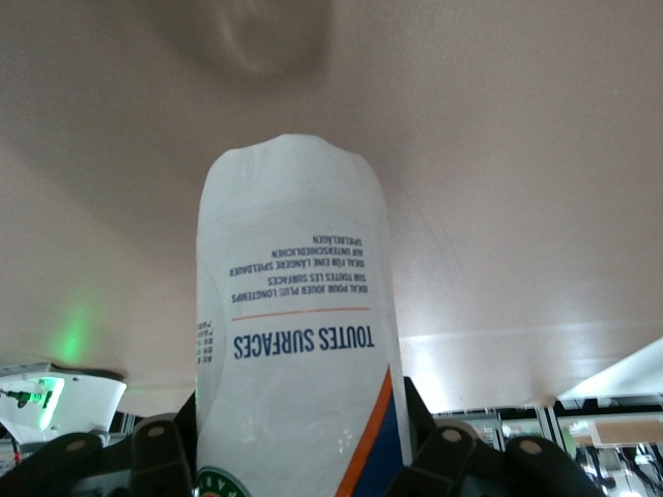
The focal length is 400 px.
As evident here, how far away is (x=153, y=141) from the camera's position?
243 mm

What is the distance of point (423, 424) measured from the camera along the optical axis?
4.75 inches

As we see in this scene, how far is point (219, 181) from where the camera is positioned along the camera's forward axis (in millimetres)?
135

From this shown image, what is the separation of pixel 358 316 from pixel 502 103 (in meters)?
0.17

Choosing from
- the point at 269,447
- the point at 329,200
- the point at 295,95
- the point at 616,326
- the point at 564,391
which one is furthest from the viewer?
the point at 564,391

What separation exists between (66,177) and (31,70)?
8.5cm

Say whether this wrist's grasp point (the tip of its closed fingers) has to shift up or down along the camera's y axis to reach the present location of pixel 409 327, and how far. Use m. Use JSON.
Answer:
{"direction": "down", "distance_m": 0.041}

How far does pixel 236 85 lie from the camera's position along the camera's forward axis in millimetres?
211

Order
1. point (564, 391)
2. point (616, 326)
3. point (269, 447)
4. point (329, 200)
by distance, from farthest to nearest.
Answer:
point (564, 391) → point (616, 326) → point (329, 200) → point (269, 447)

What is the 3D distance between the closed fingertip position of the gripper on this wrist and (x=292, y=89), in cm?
15.8

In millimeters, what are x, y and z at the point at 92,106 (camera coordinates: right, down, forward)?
(-133, -81, 219)

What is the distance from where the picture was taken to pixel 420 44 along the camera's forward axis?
0.632 ft

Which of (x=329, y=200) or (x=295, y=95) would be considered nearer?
(x=329, y=200)

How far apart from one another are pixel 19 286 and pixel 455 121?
449 millimetres

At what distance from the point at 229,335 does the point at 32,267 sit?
14.42 inches

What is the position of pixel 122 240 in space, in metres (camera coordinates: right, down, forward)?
(-0.180, -0.010, 0.339)

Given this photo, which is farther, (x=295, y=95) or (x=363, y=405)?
(x=295, y=95)

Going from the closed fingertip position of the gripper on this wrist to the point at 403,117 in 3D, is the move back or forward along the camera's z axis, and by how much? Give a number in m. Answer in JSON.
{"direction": "forward", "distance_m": 0.068}

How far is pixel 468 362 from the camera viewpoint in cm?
73.4

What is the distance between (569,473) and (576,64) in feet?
0.65

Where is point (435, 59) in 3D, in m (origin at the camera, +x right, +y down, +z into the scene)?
(0.051, -0.097, 0.200)

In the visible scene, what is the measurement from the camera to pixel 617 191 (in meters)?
0.30

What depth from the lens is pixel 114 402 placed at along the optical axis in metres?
0.75

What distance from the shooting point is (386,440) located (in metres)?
0.11

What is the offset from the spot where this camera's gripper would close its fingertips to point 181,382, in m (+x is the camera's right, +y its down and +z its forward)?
(-0.303, 0.203, 0.654)

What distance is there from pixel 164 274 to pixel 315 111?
254mm

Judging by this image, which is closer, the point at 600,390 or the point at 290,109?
the point at 290,109
